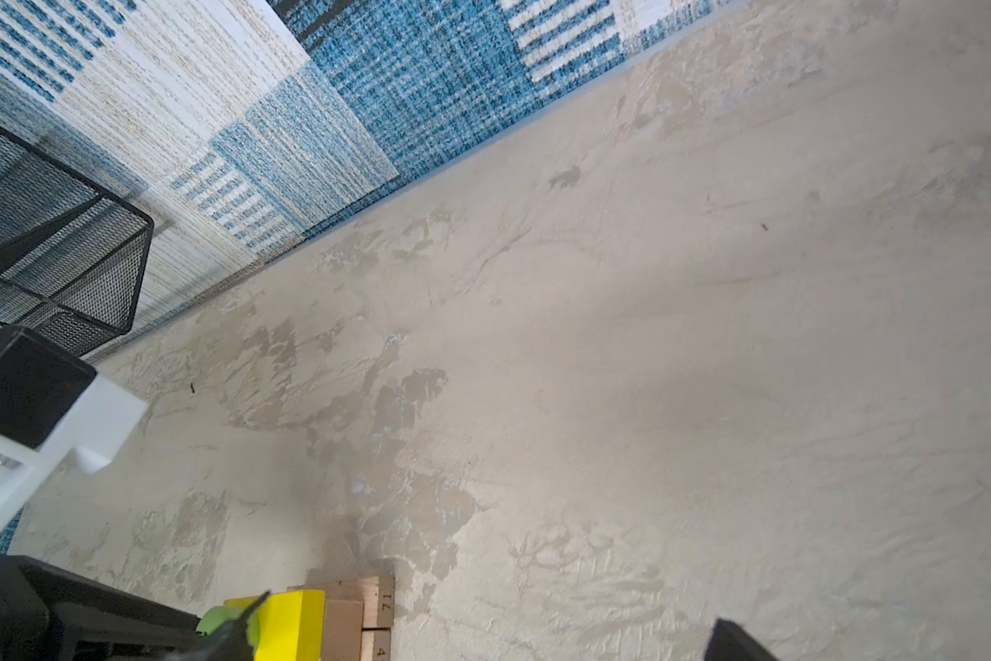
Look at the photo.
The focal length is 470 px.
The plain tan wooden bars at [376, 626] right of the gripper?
no
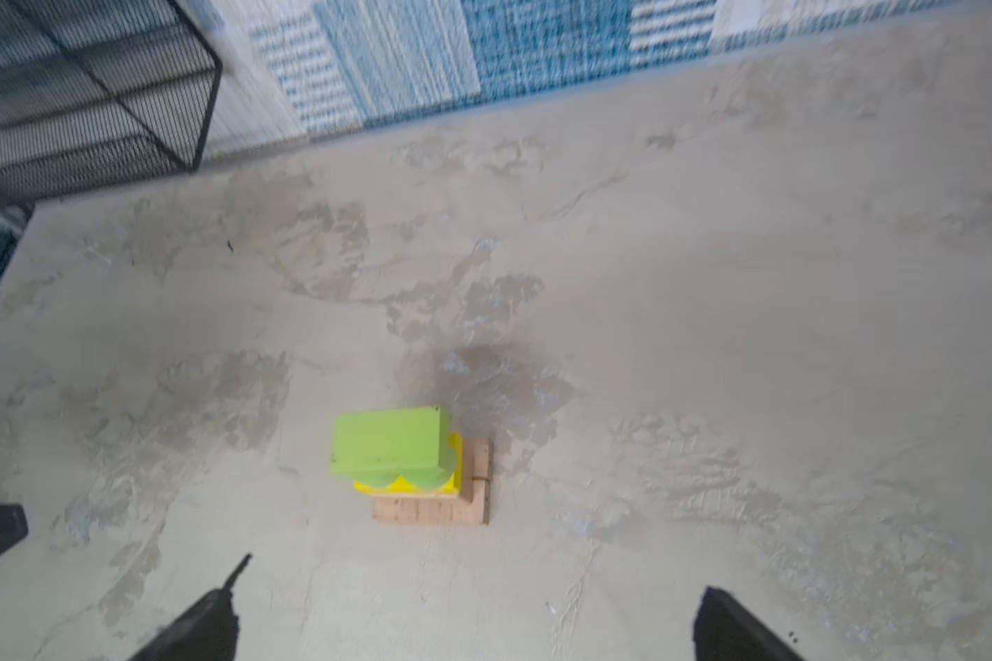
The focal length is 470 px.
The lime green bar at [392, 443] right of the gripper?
no
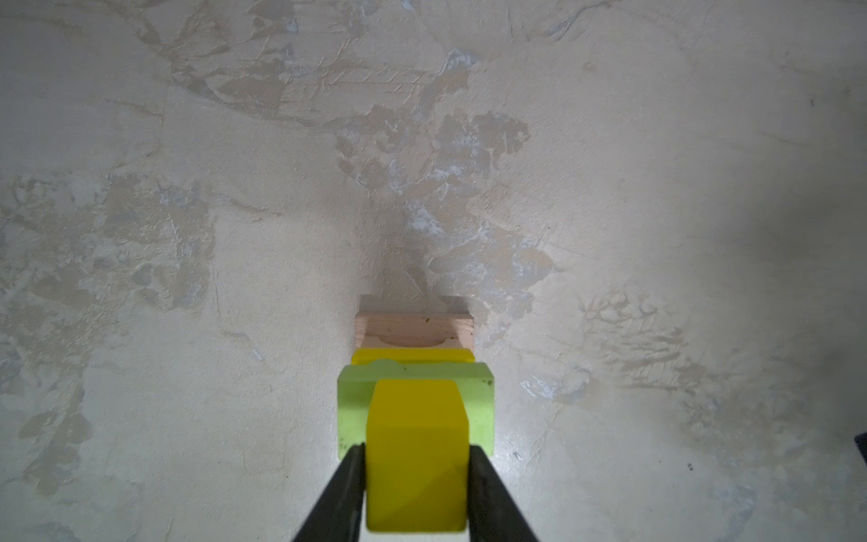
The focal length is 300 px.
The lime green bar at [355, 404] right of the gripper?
no
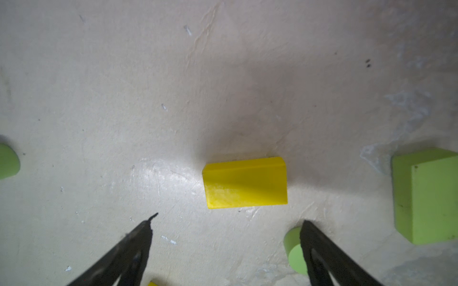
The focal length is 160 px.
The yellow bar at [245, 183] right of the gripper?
yes
